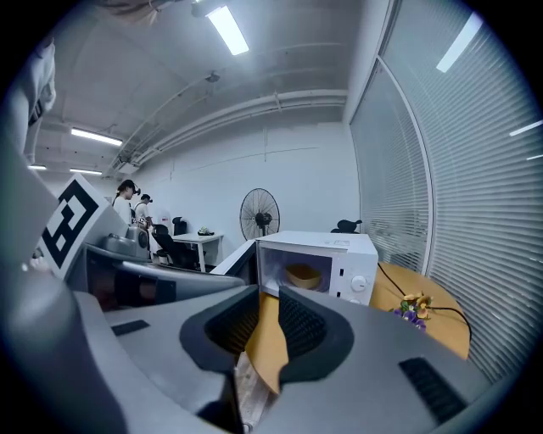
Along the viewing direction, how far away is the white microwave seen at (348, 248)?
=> 0.32 m
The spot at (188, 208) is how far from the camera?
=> 2.38 m
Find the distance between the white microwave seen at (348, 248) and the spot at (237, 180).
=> 2.08 m
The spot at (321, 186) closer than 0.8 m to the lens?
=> No
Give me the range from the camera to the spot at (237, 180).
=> 2.09 m
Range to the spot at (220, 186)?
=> 2.17 m
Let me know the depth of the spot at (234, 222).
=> 2.13 m
